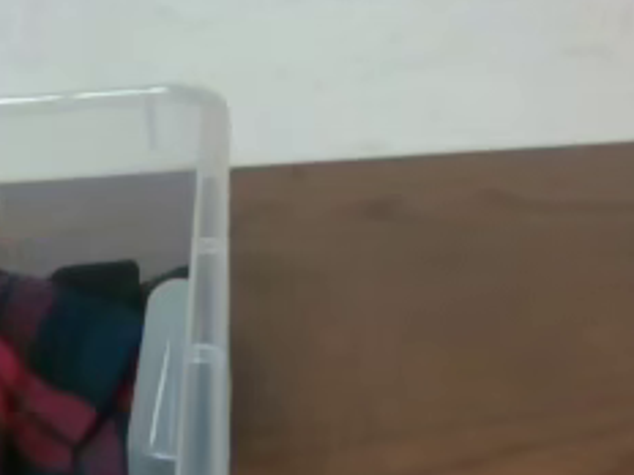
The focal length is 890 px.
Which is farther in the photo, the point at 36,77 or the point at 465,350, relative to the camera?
the point at 36,77

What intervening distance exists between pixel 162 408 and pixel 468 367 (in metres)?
0.213

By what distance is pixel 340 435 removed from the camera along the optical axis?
0.369m

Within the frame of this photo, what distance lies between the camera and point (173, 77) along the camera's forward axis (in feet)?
1.900

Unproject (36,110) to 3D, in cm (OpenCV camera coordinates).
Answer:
(-11.0, -5.0, 34.2)

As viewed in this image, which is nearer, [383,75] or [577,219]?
[577,219]

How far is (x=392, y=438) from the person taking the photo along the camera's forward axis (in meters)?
0.367

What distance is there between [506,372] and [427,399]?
4.2 centimetres

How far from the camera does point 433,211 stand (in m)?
0.550

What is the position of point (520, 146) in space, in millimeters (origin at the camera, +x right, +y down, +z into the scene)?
(137, -61, 628)

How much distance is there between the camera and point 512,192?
1.870 feet

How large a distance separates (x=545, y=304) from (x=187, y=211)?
0.196 meters

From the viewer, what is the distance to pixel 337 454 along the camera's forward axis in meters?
0.359

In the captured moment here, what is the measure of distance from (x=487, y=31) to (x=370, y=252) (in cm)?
18.0

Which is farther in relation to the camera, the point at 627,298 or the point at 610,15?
the point at 610,15

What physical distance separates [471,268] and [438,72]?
0.542ft

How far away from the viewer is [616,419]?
1.240 ft

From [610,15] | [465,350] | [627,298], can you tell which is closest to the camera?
[465,350]

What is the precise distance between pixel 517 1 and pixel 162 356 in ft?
1.367

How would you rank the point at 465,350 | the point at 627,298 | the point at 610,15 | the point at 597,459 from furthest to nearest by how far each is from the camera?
the point at 610,15, the point at 627,298, the point at 465,350, the point at 597,459

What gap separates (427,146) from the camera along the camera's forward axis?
0.622 metres

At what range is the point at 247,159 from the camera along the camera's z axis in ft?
2.010

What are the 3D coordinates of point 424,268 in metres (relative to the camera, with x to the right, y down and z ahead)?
(0.057, 0.018, 0.490)
